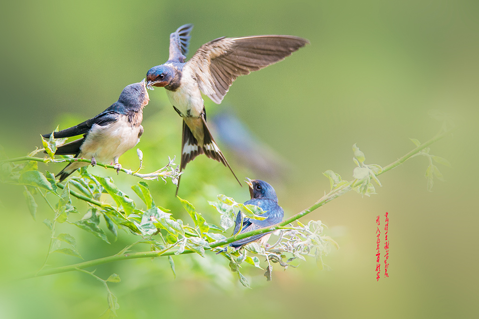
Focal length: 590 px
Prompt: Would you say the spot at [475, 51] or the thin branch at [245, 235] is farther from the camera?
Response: spot at [475, 51]

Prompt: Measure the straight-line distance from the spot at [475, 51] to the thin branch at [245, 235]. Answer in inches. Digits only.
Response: 22.6

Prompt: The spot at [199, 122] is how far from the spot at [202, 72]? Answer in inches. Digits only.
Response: 2.8

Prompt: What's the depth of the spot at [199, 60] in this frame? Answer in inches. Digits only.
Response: 31.3

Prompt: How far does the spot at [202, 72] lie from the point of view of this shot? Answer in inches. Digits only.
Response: 31.5

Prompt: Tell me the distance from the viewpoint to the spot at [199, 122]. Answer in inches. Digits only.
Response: 32.4

